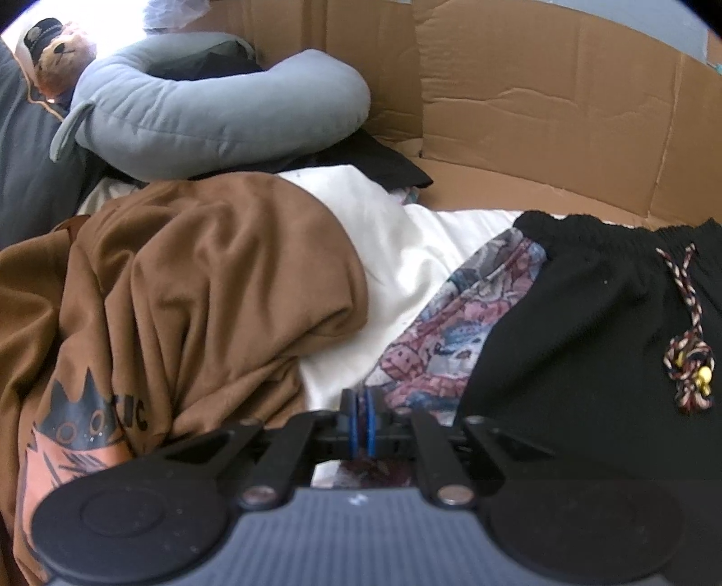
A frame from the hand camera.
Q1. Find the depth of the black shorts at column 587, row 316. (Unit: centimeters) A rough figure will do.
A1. Approx. 16 centimeters

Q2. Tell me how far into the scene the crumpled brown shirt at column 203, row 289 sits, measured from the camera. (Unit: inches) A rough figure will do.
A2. Approx. 6 inches

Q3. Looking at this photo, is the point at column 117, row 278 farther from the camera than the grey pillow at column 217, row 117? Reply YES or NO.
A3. NO

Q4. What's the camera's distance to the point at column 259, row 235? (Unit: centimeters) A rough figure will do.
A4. Approx. 16 centimeters

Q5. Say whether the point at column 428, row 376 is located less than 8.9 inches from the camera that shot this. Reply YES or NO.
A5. YES

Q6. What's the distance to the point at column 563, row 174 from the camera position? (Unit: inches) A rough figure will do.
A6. Approx. 12 inches

